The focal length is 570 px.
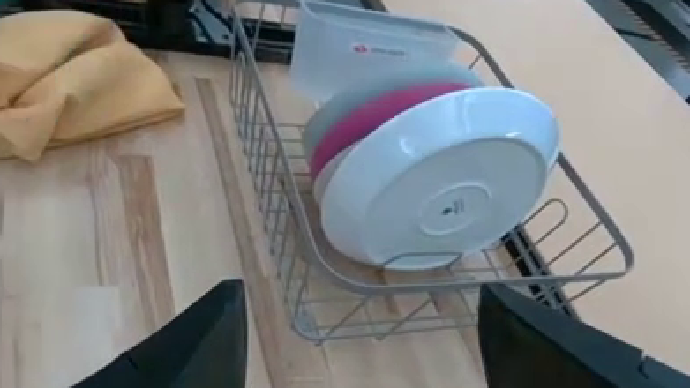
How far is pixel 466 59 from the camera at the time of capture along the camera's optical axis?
1.046m

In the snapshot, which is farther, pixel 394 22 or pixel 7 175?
pixel 394 22

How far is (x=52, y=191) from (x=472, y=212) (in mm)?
392

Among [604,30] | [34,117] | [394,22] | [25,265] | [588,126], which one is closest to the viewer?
[25,265]

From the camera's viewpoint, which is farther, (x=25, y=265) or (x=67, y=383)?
(x=25, y=265)

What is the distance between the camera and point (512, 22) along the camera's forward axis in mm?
1268

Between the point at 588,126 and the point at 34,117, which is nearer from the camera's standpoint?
the point at 34,117

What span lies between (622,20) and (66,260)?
372.1cm

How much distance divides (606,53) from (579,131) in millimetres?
425

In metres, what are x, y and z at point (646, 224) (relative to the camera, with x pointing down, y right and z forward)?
(0.047, 0.456, 0.883)

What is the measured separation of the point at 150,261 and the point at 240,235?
96 mm

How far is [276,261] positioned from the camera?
0.567 m

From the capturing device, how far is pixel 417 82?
50.3 centimetres

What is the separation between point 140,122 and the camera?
62.4 centimetres

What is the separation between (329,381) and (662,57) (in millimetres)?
3596

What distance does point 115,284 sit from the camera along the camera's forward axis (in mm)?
483

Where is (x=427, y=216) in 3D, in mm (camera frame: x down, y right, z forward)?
(20, 72, 508)

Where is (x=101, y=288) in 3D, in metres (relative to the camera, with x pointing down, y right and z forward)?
(0.081, -0.208, 0.477)

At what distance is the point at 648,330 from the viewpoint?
70.7cm

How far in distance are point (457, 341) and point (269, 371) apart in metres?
0.204

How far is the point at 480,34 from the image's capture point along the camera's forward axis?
1153 millimetres

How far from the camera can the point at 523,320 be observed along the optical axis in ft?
0.289

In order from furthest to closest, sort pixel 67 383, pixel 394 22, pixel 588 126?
pixel 588 126 → pixel 394 22 → pixel 67 383
